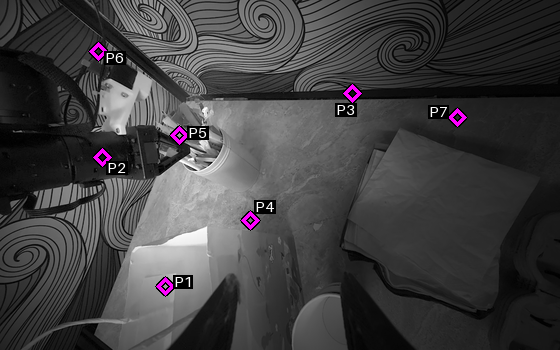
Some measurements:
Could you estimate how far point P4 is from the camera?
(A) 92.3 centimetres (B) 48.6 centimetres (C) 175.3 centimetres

B

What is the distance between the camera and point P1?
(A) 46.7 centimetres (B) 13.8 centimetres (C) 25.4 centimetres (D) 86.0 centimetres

C

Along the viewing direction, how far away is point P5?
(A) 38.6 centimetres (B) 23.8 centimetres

A

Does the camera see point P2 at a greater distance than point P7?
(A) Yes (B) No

B

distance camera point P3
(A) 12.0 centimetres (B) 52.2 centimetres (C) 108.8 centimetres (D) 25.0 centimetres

B

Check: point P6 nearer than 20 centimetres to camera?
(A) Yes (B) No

B

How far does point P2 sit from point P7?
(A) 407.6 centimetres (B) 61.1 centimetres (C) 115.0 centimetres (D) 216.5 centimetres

B

